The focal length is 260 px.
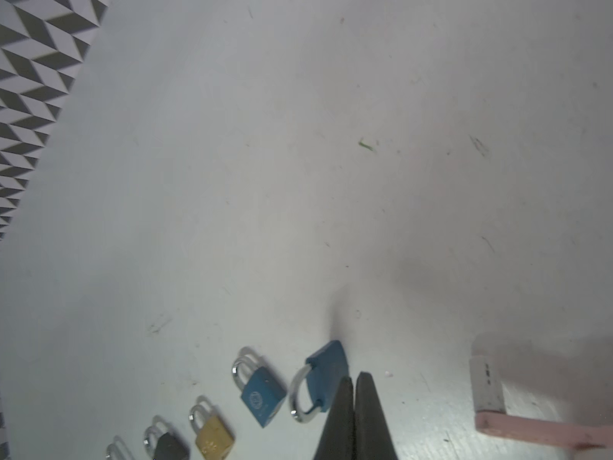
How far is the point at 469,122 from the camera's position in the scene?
0.107m

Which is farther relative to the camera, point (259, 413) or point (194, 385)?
point (194, 385)

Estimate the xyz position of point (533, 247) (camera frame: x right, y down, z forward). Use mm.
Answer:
(92, 6, 91)

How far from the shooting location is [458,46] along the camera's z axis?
4.34 inches

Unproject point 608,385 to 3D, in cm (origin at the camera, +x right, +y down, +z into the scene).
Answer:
(11.1, 5.4, 7.5)

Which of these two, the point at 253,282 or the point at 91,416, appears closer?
the point at 253,282

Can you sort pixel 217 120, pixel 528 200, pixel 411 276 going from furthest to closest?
1. pixel 217 120
2. pixel 411 276
3. pixel 528 200

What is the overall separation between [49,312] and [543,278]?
0.559 m

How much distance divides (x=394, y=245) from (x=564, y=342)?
7.7 cm

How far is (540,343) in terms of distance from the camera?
0.088 m

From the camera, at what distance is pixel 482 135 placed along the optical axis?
0.103 m

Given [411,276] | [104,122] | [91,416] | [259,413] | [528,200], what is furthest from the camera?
[91,416]

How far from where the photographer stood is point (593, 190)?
0.081 m

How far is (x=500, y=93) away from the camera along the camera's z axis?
100 millimetres

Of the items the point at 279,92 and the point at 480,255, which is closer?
the point at 480,255

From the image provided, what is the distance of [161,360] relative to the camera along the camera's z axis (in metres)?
0.253

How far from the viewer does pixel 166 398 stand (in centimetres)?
24.8

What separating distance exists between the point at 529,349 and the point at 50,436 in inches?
24.03

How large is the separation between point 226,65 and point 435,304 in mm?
206

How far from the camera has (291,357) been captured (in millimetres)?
164

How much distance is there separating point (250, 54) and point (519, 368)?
22.9 cm

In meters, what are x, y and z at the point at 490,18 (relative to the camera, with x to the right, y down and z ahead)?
(0.079, -0.085, 0.103)

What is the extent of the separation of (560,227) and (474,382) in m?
0.072
